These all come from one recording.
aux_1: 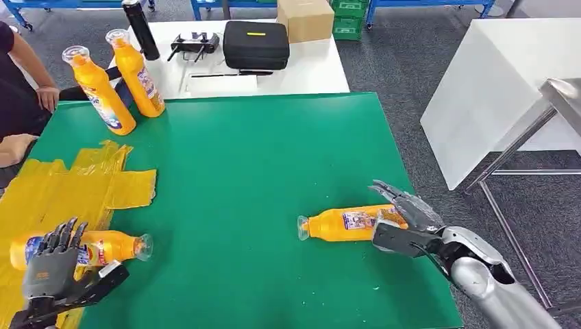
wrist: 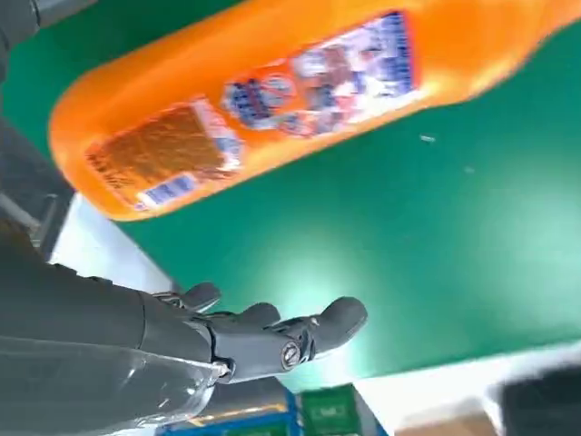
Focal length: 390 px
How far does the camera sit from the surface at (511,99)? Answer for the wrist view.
27.6 centimetres.

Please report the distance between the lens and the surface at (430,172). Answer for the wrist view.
31.9 centimetres.

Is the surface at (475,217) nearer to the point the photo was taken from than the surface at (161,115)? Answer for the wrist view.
No.

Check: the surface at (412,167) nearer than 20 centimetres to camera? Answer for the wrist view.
No.

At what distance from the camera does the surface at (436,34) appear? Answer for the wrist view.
17.3 centimetres.

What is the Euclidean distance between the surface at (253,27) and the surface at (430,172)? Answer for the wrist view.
19.8 centimetres.

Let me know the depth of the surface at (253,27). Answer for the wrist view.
17.5 centimetres.

